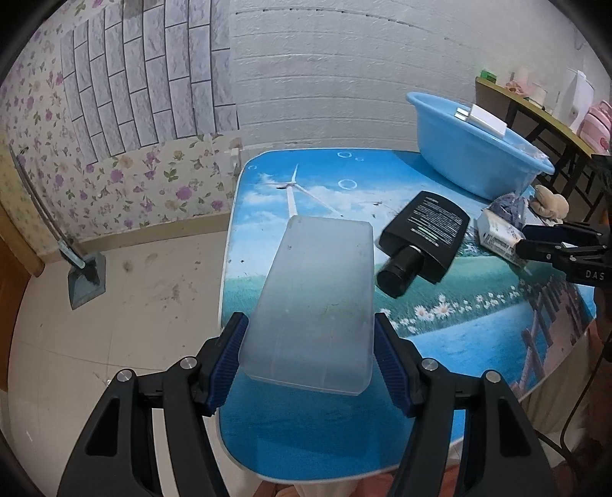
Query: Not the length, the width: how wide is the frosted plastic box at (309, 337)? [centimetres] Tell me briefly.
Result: Maybe 5.6 centimeters.
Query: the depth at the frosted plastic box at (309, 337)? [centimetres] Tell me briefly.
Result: Roughly 10.0 centimeters.
